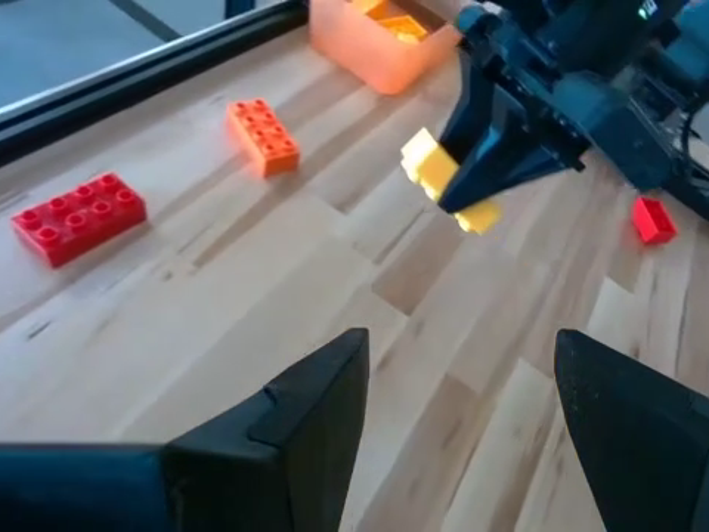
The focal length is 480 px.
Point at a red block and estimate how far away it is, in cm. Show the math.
Position in the image: (61, 228)
Edges: (68, 194), (94, 245)
Size in the image = sqrt((94 - 68)^2 + (245 - 194)^2) = 57 px
Physical size ≈ 3.5 cm
Distance = focal length * physical size / size in the image = 480 * 3.5 / 57 = 29.5 cm
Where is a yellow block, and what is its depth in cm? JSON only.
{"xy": [429, 164], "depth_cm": 24.5}
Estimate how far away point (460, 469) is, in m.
0.305
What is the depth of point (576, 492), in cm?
32.4
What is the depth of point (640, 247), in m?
0.502
